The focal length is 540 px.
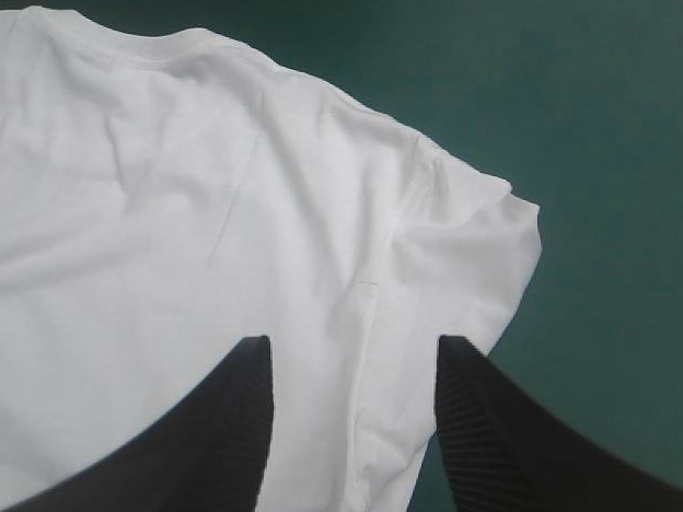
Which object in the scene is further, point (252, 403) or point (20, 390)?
point (20, 390)

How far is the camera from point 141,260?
34.9cm

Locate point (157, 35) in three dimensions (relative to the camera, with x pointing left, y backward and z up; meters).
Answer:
(0.147, -0.427, 0.175)

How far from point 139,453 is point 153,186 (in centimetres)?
32.3

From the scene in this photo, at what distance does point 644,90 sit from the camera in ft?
1.247

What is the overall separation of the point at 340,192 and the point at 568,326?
0.160 m

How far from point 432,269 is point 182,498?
0.266 meters

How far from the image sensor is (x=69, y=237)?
357mm

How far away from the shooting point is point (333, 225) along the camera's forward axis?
0.330m

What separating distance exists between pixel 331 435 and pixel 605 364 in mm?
164

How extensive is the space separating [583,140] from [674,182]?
6.2 cm

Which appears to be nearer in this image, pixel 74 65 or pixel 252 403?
pixel 252 403

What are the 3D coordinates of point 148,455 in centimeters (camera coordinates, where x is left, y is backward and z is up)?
(2.6, -7.5, -2.7)

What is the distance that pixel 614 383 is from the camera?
0.315 m

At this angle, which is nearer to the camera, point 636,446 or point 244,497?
point 244,497

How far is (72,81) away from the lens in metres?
0.401

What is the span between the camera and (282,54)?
41.3 cm

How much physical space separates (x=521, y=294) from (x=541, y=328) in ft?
0.075

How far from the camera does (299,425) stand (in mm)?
314

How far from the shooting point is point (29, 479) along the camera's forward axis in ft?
1.038

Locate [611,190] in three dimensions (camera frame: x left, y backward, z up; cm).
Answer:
(-17.7, -35.5, 4.3)
